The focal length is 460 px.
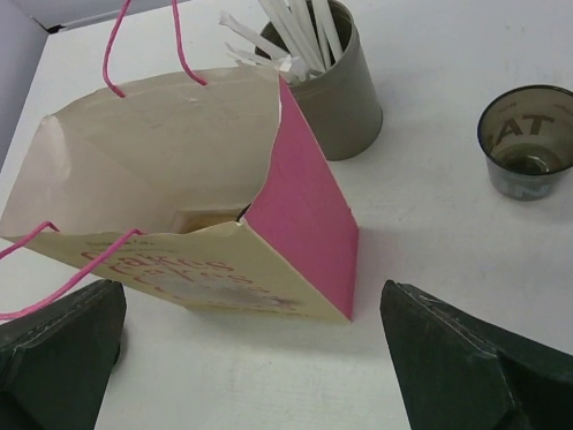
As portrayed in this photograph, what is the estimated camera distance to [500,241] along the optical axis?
46.5 centimetres

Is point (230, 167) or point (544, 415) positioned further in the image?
point (230, 167)

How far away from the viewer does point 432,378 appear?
0.108 m

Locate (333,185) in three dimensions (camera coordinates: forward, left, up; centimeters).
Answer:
(41.0, -4.1, 2.7)

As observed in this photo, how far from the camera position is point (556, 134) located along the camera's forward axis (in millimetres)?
444

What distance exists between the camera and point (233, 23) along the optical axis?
1.405 feet

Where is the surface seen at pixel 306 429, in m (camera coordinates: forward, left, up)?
(0.460, -0.019, -0.217)

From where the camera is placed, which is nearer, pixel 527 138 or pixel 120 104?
pixel 120 104

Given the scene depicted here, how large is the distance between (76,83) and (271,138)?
23.51 inches

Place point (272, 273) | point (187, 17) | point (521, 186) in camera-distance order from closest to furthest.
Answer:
point (272, 273) < point (521, 186) < point (187, 17)

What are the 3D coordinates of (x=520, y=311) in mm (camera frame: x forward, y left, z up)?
(436, -217, -90)

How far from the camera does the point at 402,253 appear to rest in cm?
49.4

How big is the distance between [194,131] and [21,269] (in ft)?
1.569

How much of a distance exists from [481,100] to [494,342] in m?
0.495

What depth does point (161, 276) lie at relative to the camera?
1.260 ft

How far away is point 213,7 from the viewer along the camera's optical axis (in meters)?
0.748

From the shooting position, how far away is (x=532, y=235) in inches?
18.02

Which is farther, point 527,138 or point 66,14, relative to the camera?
point 66,14

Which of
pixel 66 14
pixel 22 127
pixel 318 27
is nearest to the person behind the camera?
pixel 318 27

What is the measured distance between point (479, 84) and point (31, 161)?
0.477 meters

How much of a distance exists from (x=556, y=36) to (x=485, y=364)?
0.562 metres

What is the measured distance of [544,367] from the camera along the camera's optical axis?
0.255 feet

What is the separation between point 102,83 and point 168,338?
0.483 m
